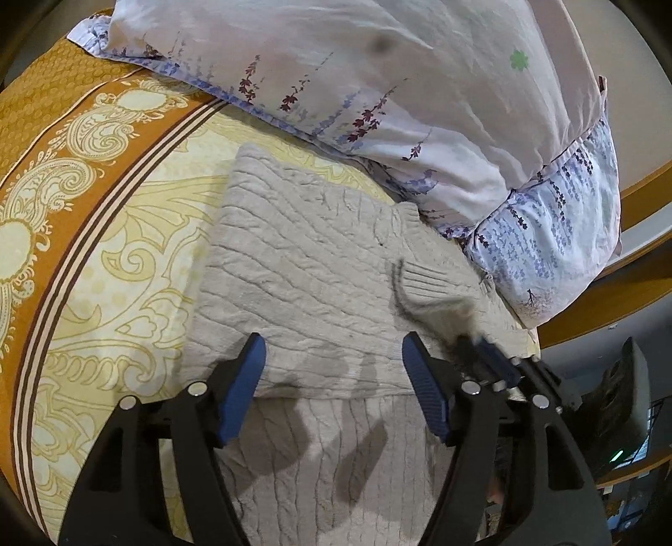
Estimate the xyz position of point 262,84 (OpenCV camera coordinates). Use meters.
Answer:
(-0.055, -0.144, 0.152)

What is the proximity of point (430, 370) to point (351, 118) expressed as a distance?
0.613ft

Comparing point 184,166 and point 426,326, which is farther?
point 426,326

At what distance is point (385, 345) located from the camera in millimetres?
174

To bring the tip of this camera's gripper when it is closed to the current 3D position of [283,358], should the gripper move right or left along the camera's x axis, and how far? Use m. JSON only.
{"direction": "left", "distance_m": 0.026}

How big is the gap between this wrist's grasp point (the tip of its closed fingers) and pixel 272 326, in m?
0.033

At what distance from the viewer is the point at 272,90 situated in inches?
6.22

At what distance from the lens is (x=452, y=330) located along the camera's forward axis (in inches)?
7.47

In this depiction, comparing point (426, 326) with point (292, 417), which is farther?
point (426, 326)

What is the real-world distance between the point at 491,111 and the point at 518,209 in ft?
0.574

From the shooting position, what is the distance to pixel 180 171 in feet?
0.437

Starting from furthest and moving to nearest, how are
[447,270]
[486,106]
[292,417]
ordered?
1. [447,270]
2. [486,106]
3. [292,417]

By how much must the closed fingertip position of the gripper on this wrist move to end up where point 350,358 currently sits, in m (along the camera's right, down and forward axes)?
(0.010, 0.015, 0.018)

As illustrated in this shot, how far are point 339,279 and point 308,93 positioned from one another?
5.57 inches

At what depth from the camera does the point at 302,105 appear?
6.72 inches

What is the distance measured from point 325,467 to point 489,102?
0.296m

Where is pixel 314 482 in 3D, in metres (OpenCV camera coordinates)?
(-0.011, 0.111, 0.104)

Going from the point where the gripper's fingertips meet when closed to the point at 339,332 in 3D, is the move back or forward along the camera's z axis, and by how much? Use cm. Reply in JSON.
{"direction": "forward", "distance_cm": 2.0}

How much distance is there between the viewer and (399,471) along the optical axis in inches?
5.52

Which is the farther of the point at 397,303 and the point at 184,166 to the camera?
the point at 397,303

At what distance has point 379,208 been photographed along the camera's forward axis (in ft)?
0.734

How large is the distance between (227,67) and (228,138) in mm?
61

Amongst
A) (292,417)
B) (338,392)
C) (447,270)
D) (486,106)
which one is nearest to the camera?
(292,417)

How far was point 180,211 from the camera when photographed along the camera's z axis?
0.126 metres

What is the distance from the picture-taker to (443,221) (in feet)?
0.944

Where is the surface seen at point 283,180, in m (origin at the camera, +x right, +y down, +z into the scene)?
(-0.034, -0.061, 0.159)
